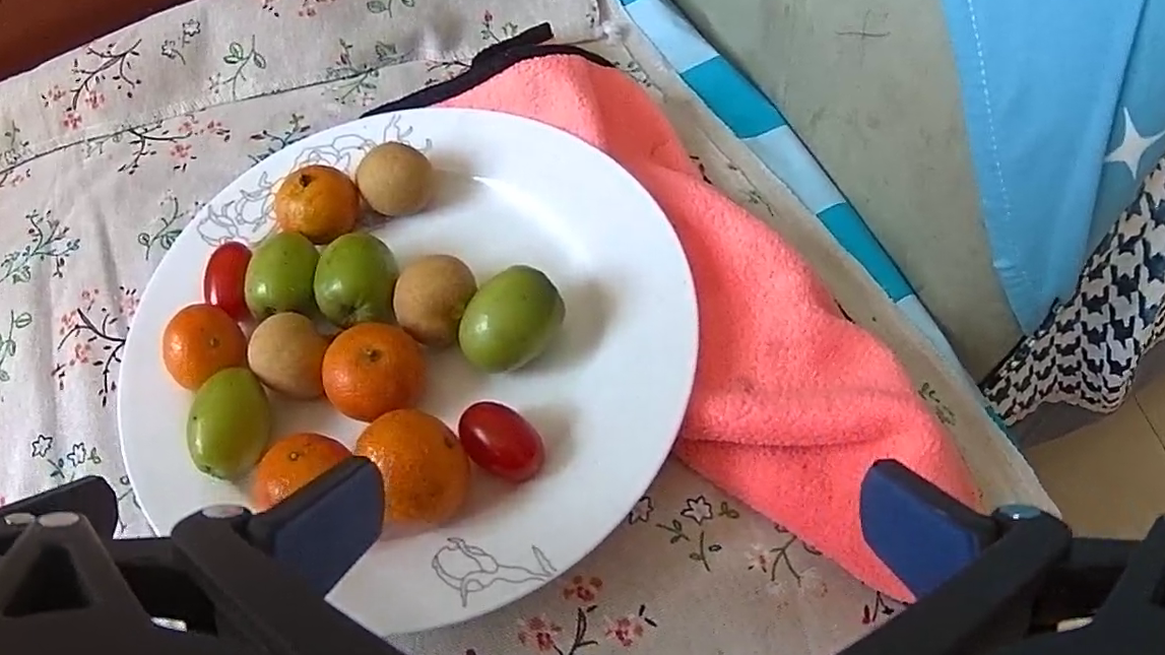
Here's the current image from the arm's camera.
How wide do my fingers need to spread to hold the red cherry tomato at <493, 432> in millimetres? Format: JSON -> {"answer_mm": 19}
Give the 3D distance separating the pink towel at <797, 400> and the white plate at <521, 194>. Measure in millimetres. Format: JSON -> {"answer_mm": 127}
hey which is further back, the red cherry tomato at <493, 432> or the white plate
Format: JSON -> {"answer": "white plate"}
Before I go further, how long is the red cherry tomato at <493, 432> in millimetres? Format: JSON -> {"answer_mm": 27}
